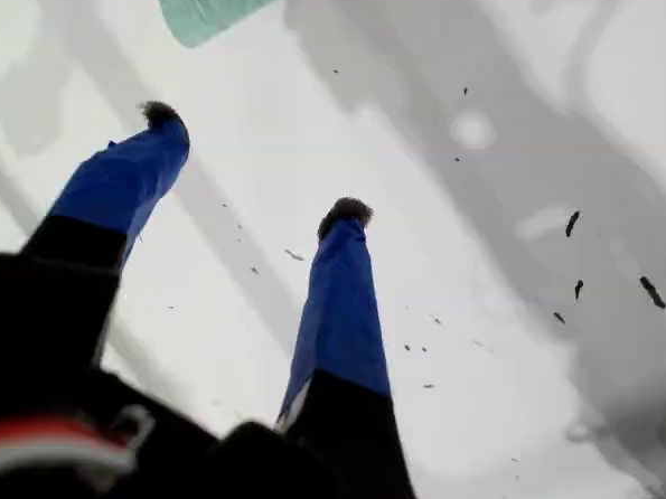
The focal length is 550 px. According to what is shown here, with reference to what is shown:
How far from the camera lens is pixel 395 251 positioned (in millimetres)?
255

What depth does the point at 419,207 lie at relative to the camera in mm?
238

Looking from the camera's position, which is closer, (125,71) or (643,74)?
(643,74)

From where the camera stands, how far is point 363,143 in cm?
23.3

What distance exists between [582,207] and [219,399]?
0.901 ft

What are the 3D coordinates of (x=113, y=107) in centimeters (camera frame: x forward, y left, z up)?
(28.6, 11.5, 7.4)

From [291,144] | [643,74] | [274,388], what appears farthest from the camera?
[274,388]

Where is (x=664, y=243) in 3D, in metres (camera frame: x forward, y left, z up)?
(0.200, -0.118, 0.002)

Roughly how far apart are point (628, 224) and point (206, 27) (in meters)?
0.186

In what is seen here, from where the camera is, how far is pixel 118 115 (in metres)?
0.288

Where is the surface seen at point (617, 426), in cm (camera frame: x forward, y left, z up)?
(25.0, -12.7, -7.9)

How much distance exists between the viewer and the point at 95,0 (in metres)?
0.256

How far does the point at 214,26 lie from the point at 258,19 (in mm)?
23

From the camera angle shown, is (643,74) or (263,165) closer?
(643,74)

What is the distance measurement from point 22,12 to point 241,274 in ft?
0.573

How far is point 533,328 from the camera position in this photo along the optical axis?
0.800 feet

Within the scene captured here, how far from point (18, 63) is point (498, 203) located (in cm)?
26.5

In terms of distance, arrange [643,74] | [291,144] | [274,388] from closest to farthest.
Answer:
[643,74], [291,144], [274,388]

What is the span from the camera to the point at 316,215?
0.264 meters

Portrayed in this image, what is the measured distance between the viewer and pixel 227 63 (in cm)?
24.2

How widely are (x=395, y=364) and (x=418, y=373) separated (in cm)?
1.2

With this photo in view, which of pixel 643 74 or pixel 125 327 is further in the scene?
pixel 125 327

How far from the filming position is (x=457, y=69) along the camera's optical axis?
0.665ft
